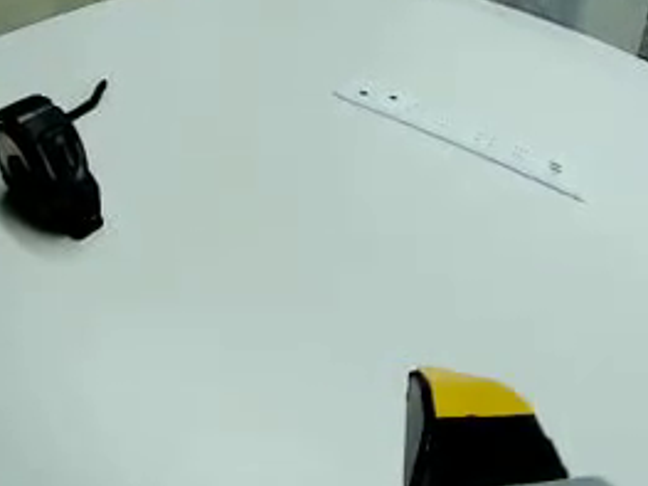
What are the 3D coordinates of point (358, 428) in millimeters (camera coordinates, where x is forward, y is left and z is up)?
(283, -25, -103)

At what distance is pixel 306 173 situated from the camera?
0.444 meters

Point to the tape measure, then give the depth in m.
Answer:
(48, 161), 0.308 m

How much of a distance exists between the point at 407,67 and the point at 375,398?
1.517ft

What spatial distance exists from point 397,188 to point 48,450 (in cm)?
33.2

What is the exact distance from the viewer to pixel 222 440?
26.3cm

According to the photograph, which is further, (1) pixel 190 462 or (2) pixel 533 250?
(2) pixel 533 250

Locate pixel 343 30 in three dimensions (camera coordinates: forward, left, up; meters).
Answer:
(0.711, -0.039, 0.298)

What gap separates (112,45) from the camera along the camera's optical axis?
0.584 metres

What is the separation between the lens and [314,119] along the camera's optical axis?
512 millimetres

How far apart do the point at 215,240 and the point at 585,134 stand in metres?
0.472

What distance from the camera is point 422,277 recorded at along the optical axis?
14.75 inches

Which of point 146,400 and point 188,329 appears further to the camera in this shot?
point 188,329

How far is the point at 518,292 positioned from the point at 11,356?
1.138ft

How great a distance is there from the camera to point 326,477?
0.258 meters

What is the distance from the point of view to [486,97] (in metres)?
0.610

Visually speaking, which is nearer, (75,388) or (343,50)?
(75,388)

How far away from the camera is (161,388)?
0.907 feet
